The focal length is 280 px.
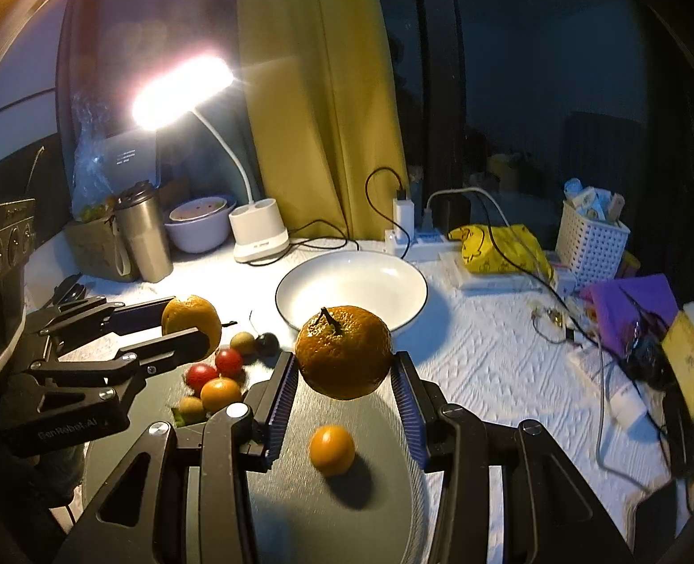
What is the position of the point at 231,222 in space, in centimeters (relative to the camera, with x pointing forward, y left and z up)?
(45.4, 20.7, 10.8)

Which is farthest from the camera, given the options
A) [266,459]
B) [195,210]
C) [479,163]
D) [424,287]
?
[195,210]

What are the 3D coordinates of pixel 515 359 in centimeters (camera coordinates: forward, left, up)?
(23.7, -17.4, -7.9)

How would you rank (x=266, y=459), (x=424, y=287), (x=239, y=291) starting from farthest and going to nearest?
(x=239, y=291), (x=424, y=287), (x=266, y=459)

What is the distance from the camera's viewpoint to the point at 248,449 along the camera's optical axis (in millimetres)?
63

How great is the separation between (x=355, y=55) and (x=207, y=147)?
35.9cm

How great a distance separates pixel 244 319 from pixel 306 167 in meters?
0.263

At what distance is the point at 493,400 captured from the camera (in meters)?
0.203

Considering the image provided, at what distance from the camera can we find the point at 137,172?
42.9 centimetres

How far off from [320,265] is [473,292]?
0.211 metres

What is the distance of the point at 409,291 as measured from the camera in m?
0.330

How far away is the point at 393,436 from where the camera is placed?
0.188 metres

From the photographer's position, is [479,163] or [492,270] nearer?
[492,270]

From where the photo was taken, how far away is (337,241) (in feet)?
1.611

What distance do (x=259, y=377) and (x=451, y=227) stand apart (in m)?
0.339

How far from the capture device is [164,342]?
0.382 feet

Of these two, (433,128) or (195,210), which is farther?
(195,210)

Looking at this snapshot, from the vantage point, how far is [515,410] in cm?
18.9

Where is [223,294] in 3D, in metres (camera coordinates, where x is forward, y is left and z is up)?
(0.368, 0.178, -0.018)

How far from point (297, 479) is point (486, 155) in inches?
21.28

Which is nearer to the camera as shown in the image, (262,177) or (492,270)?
(492,270)

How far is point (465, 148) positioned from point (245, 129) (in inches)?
15.39

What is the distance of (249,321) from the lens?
0.318 meters
